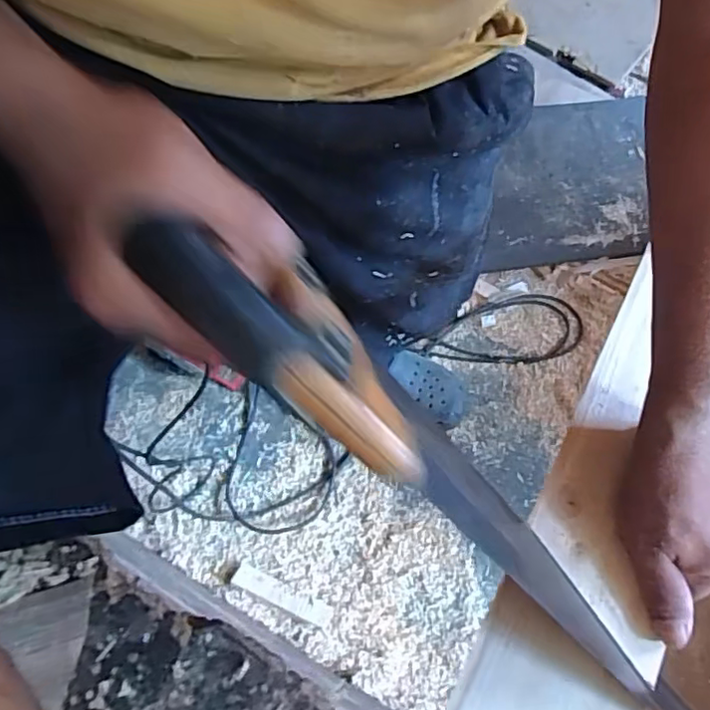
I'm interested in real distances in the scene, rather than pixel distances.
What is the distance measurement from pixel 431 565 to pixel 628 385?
2.517 feet

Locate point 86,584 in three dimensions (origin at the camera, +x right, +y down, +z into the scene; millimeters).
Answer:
(-148, 132, 378)

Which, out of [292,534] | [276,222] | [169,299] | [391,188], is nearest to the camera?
[169,299]

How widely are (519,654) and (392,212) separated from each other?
32.2cm

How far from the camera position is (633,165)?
1.342 m

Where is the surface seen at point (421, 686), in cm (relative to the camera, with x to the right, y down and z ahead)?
(12.0, 54.5, 97.8)

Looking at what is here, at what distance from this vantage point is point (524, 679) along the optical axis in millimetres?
316

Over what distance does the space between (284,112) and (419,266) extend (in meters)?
0.250

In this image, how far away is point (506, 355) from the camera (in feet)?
3.983

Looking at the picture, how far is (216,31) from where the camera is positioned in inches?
10.59

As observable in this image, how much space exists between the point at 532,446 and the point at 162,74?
3.236 feet

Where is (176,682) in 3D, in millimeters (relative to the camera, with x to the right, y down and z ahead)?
(-93, 181, 354)

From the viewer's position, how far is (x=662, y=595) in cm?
30.9

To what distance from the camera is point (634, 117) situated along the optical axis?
140.8 cm

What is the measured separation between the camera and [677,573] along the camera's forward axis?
312 mm

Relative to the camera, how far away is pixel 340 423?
240 mm

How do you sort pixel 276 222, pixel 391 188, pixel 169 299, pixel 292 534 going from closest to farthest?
pixel 169 299
pixel 276 222
pixel 391 188
pixel 292 534

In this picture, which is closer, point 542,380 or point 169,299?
point 169,299

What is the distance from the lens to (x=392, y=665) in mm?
996

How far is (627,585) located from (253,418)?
3.177 ft

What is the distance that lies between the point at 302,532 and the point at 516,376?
51.3 cm
